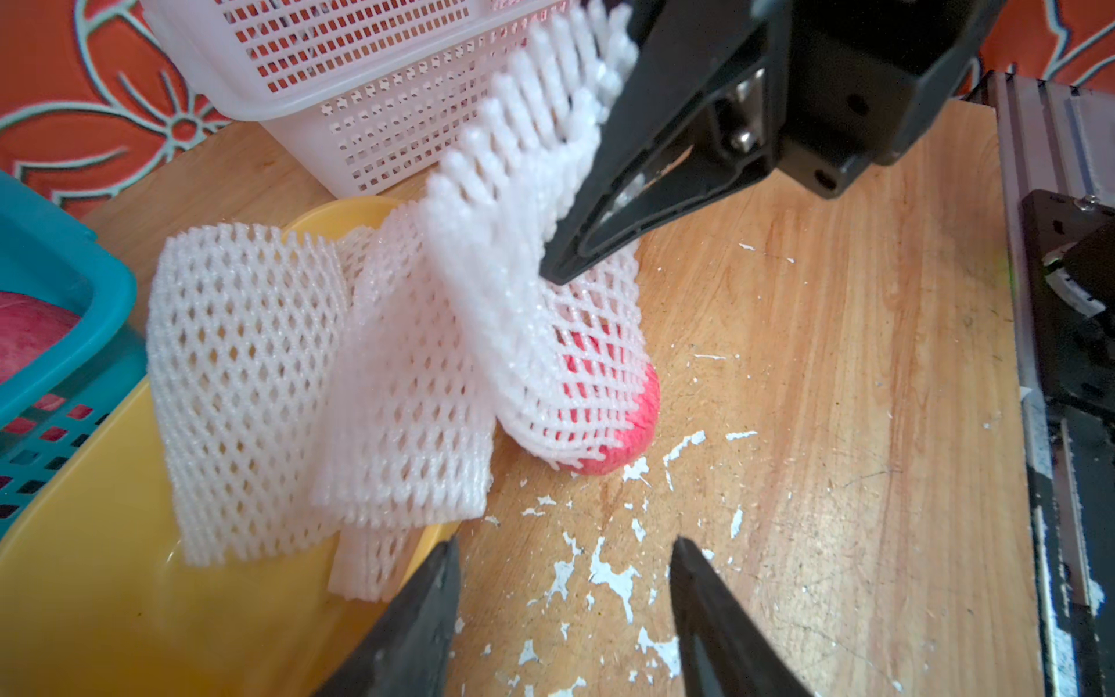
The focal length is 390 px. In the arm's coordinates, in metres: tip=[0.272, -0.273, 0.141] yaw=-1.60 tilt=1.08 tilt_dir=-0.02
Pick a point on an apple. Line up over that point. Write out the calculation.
Apple: pixel (622, 446)
Spot straight below the gripper: (572, 594)
Offset right in the image: about 0.025 m
Offset up in the image: about 0.050 m
Image right, in the arm's axes = (cos(yaw), sin(yaw)) = (cos(-1.60), sin(-1.60)) = (-0.029, -1.000)
Image up, in the arm's axes = (-sin(yaw), cos(yaw)) = (1.000, -0.029)
Move = offset right * image right + offset up * image up = 0.025 * (-0.029, -1.000) + 0.050 * (1.000, -0.029) = (0.049, -0.026) m
New position = tip + move = (0.272, -0.273) + (0.049, -0.026) = (0.321, -0.299) m
Distance to move = sqrt(0.049^2 + (-0.026)^2) = 0.055 m
Lined up before moving (within 0.02 m)? 0.055 >= 0.02, so no
